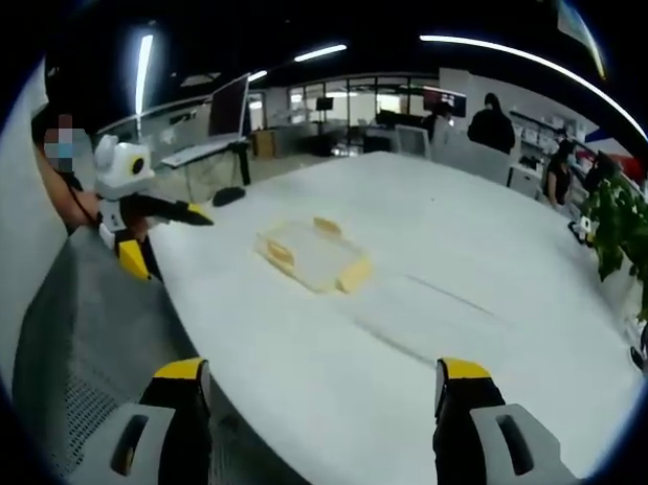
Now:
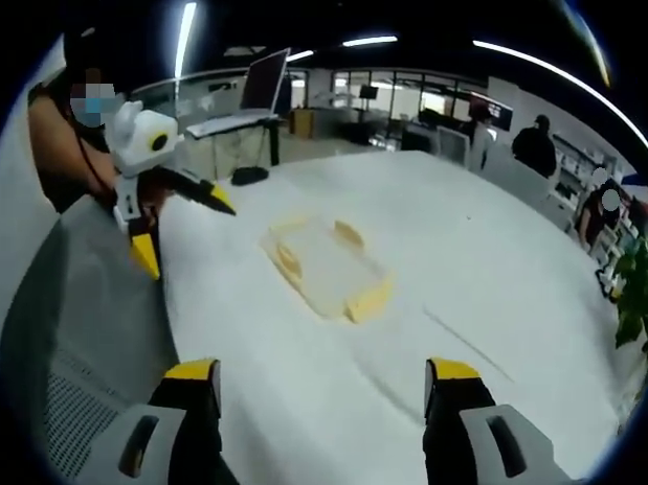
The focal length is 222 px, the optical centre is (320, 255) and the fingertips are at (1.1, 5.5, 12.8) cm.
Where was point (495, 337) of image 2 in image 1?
[478, 289]
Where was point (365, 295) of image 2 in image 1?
[350, 271]
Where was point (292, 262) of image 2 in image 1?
[284, 254]
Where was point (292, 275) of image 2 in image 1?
[285, 264]
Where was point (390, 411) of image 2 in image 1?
[390, 354]
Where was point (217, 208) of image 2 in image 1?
[197, 223]
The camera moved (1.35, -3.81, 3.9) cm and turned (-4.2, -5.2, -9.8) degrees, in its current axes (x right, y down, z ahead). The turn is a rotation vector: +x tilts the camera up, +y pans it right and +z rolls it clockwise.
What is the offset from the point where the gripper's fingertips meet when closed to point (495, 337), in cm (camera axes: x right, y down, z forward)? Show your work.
Same point in image 1: (478, 289)
Lens distortion: too large to triangulate
Depth by eye ≈ 20.0 cm
Right of the camera ≈ 22.1 cm
Down from the camera ≈ 10.2 cm
From the fingertips = (right, down, depth) - fingertips = (22.1, 10.2, 20.0) - (1.1, 5.5, 12.8) = (21.0, 4.7, 7.2) cm
Would the fingertips close on that exact spot? no
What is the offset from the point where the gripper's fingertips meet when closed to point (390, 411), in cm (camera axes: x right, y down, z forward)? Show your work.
Same point in image 1: (390, 354)
Lens distortion: too large to triangulate
Depth by eye ≈ 15.1 cm
Right of the camera ≈ 6.2 cm
Down from the camera ≈ 13.5 cm
From the fingertips = (right, down, depth) - fingertips = (6.2, 13.5, 15.1) - (1.1, 5.5, 12.8) = (5.1, 8.0, 2.3) cm
Would the fingertips close on that exact spot? no
